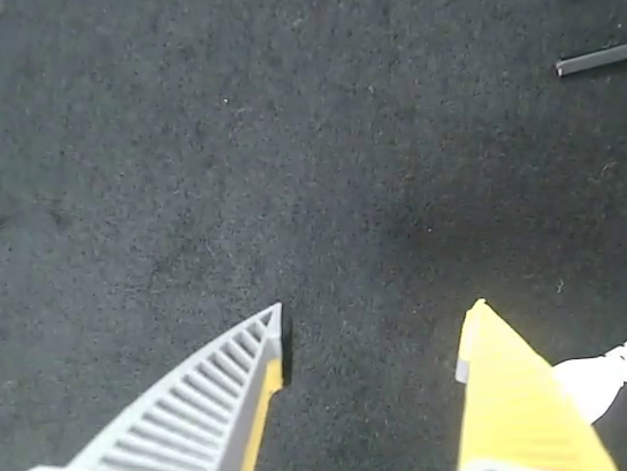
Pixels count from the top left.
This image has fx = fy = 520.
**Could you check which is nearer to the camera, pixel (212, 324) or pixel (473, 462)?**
pixel (473, 462)

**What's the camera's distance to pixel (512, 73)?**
15.9 centimetres

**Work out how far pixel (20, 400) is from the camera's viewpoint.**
19.1 centimetres

